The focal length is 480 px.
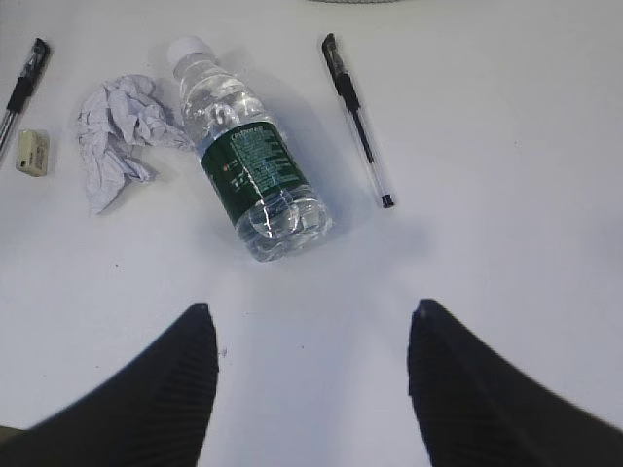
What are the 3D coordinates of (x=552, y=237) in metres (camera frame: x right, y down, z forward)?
(0.168, 0.016, 0.339)

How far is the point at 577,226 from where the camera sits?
33.9 cm

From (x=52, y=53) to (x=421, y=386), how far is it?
436mm

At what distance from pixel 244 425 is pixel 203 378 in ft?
0.824

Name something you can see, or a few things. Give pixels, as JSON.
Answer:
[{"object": "clear plastic bottle", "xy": [249, 156]}]

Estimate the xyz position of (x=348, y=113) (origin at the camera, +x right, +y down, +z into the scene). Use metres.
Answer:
(0.027, -0.081, 0.377)

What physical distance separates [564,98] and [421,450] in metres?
0.273

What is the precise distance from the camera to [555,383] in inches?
12.48

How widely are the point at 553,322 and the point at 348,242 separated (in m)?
0.148

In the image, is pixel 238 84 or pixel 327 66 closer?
pixel 238 84

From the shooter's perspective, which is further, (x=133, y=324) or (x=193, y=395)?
(x=133, y=324)

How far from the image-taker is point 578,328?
12.73 inches

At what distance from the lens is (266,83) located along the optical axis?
39.1 centimetres

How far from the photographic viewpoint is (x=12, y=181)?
0.392m

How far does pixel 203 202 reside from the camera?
0.371 meters

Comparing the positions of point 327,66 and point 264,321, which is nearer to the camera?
point 264,321

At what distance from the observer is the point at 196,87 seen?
0.344m

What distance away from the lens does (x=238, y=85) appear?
344 mm
